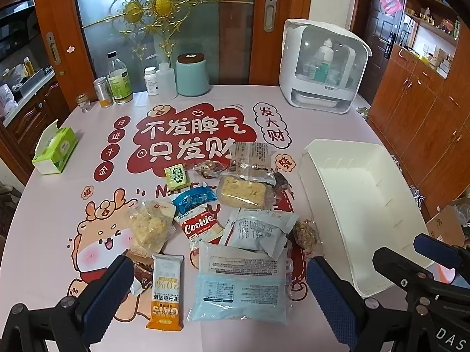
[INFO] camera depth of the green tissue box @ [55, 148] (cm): 41.8
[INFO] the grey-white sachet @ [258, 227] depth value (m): 0.321
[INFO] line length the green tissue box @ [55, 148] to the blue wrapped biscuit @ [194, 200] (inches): 16.1
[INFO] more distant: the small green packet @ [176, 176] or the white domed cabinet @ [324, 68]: white domed cabinet
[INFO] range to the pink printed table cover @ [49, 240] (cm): 34.5
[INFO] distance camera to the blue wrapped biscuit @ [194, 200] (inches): 14.9
